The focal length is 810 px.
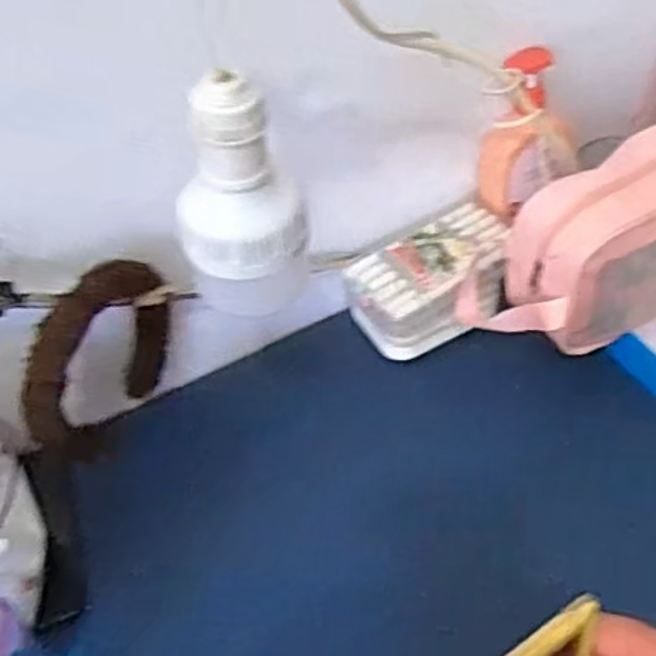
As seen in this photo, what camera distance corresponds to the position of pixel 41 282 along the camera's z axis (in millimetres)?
692

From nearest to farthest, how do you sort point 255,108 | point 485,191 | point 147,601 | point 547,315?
point 255,108 → point 547,315 → point 147,601 → point 485,191

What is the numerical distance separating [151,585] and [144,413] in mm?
150

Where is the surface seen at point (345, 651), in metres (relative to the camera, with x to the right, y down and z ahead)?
(0.021, 0.305, 0.813)

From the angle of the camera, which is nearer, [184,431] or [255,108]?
[255,108]

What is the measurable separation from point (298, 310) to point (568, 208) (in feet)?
1.024

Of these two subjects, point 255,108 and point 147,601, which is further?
point 147,601

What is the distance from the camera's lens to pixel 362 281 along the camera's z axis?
0.788m

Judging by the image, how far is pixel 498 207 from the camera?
2.731 feet

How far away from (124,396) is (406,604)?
34.6 cm

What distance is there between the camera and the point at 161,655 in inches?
29.50

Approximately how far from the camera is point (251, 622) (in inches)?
30.93

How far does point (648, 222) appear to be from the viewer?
647 mm

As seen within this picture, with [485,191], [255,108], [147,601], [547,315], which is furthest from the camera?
[485,191]

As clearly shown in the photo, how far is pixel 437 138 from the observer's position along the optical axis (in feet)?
2.595

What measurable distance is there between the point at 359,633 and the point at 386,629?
30 mm

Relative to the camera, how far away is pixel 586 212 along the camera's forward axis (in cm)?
65.1

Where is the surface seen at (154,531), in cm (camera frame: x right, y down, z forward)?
(-14.9, 17.9, 78.1)

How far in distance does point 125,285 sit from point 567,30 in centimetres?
55.0

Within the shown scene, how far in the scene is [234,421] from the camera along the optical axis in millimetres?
825

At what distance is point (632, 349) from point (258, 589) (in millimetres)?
420

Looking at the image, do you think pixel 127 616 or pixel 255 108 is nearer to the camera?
pixel 255 108

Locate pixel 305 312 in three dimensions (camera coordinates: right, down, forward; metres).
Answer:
(-0.020, -0.018, 0.858)
